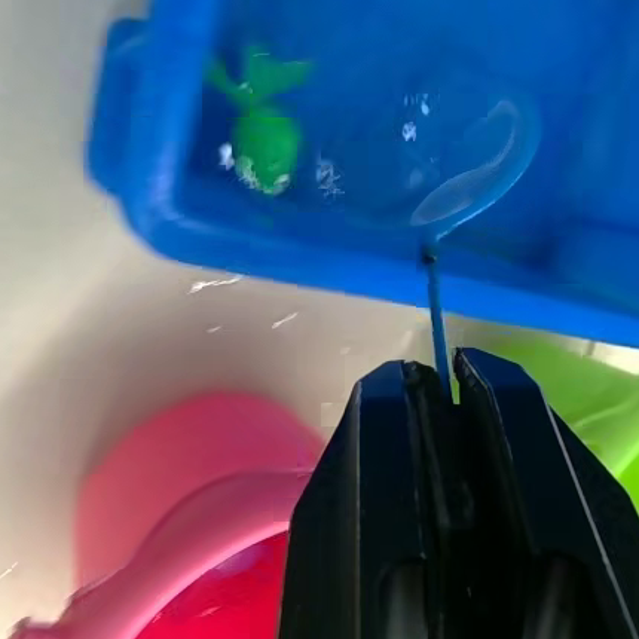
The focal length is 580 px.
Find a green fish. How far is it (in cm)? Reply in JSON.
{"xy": [268, 138], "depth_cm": 17.1}
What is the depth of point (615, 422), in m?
0.21
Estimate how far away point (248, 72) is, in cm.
16.8
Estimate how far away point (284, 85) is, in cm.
17.5
